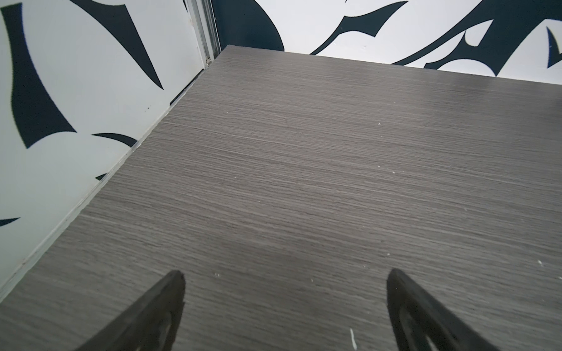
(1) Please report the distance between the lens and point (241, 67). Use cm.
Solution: Looking through the camera, point (241, 67) is about 36.3 cm away.
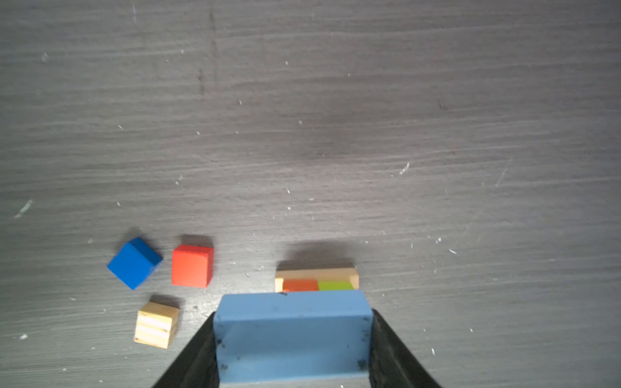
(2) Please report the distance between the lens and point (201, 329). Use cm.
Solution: Looking through the camera, point (201, 329) is about 6.8 cm away.
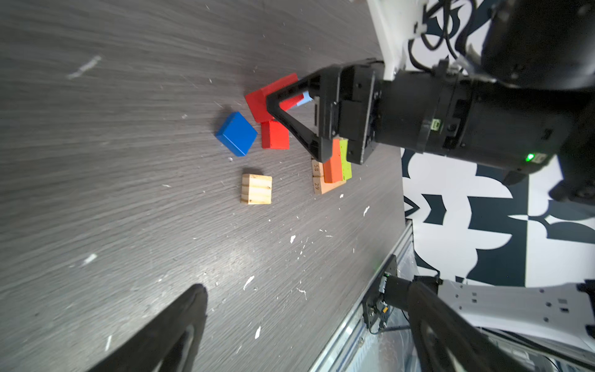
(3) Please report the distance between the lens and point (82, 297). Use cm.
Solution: Looking through the camera, point (82, 297) is about 13.2 cm away.
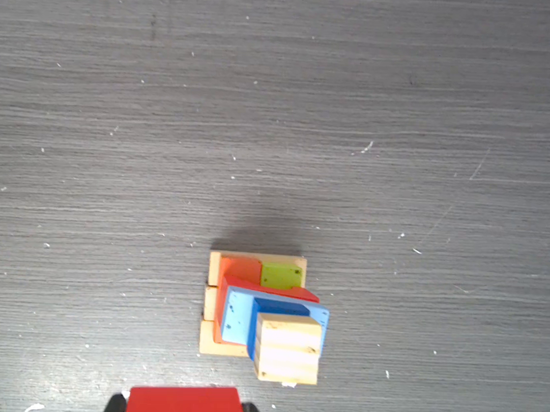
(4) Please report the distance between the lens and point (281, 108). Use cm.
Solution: Looking through the camera, point (281, 108) is about 27.2 cm away.
